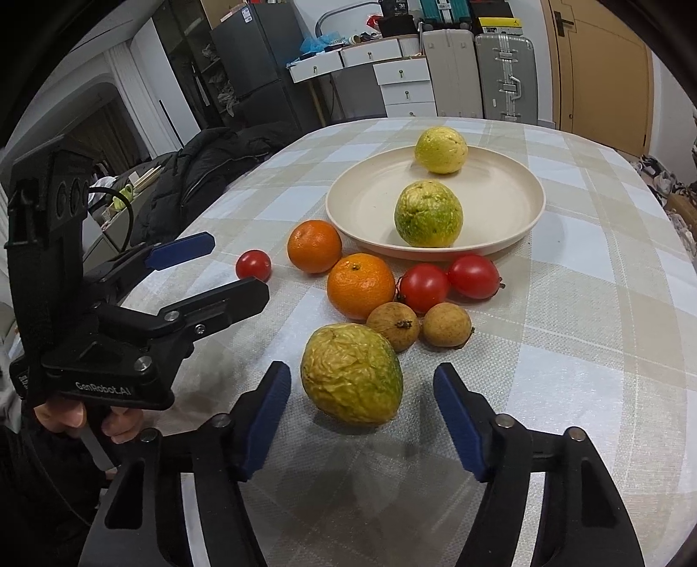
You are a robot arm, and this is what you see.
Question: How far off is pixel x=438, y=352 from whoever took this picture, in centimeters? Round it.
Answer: 15 centimeters

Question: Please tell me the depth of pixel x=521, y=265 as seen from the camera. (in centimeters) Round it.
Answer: 17 centimeters

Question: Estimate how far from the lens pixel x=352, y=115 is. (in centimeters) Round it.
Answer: 197 centimeters

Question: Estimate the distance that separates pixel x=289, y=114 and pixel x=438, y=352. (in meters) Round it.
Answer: 2.32 meters

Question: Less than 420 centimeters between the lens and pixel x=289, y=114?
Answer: yes

